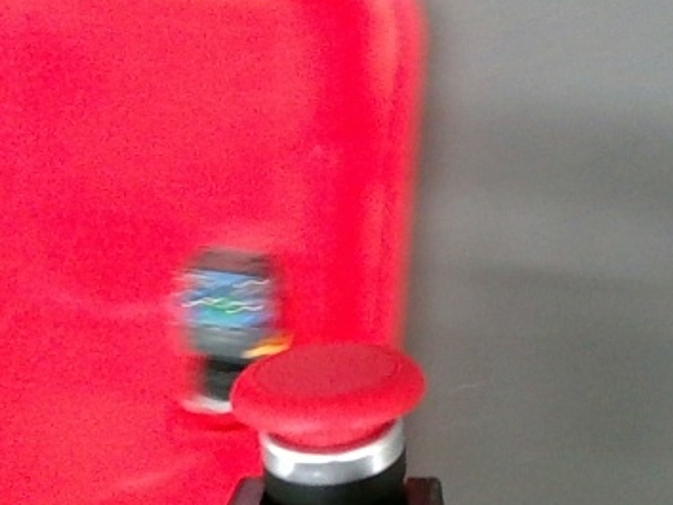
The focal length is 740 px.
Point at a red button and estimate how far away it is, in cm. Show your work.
Pixel: (315, 397)
Edges: (231, 396), (422, 396)
Size in pixels = 422 - 231 = 191 px
Actual size ≈ 3.7 cm
Depth = focal length · actual size / size in pixels = 740 · 3.7 / 191 = 14.3 cm
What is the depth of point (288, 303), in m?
0.330
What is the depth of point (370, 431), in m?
0.144
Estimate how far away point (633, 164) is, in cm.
29.8
